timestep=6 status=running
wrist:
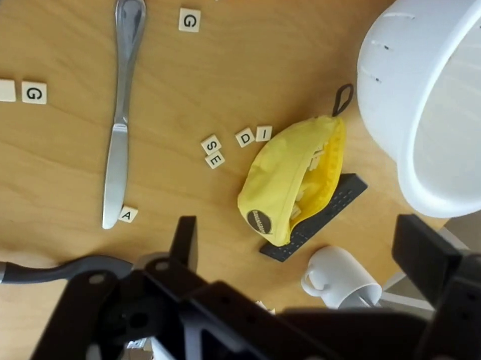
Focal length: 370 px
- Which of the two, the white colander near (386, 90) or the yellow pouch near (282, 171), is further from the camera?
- The yellow pouch is the farther one.
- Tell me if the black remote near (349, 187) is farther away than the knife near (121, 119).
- yes
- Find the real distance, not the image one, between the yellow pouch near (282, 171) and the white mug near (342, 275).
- The distance is about 22.9 cm.
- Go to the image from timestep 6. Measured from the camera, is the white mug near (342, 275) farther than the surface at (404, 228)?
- yes
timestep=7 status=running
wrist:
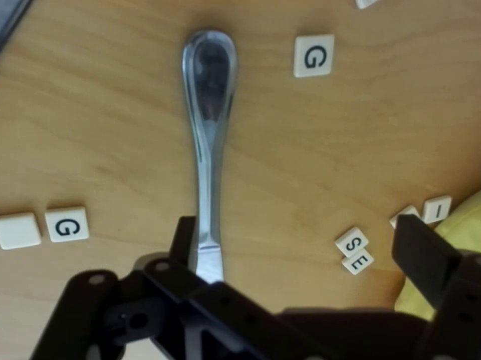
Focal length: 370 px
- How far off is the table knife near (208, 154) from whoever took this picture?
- 19.0 cm from the camera.
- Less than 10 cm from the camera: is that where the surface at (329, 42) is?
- no
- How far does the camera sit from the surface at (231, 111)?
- The camera is 18.5 cm from the surface at (231, 111).
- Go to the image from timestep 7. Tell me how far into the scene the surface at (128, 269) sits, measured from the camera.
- It's roughly 21.8 cm from the lens.
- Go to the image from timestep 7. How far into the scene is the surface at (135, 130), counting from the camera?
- 17.8 cm.
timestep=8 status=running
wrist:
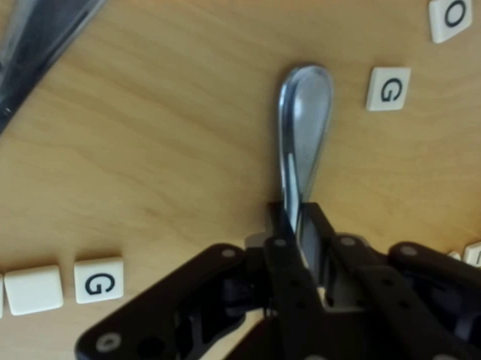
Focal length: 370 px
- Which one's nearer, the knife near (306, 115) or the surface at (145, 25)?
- Going with the surface at (145, 25).
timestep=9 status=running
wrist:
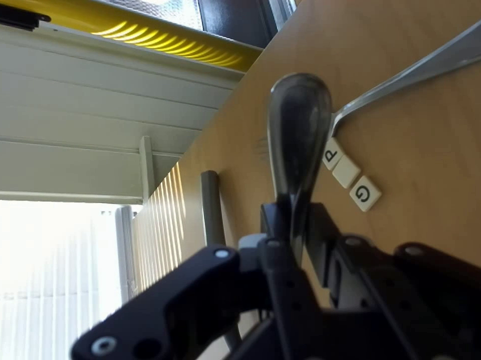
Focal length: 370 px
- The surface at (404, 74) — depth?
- 23.7 cm from the camera.
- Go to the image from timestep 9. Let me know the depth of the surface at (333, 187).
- It's roughly 28.7 cm from the lens.
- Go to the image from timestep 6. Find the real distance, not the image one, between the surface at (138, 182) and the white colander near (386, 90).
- Close to 26.8 cm.
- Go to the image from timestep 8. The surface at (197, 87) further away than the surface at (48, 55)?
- yes
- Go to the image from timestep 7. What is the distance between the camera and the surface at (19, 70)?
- 15.2 cm.
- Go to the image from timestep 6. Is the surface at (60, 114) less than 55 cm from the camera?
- yes
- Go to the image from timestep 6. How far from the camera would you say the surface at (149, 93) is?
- Close to 35.8 cm.
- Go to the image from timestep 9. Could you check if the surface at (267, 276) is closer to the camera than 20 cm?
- yes
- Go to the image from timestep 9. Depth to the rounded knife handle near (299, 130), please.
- Roughly 15.3 cm.
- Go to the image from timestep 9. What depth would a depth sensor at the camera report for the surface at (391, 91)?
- Roughly 24.4 cm from the viewpoint.
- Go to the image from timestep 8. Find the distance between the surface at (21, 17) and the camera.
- That's 10.8 cm.
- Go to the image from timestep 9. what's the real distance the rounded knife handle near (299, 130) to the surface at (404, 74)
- Estimated: 12.4 cm.
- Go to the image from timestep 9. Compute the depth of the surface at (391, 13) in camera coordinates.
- 25.0 cm.
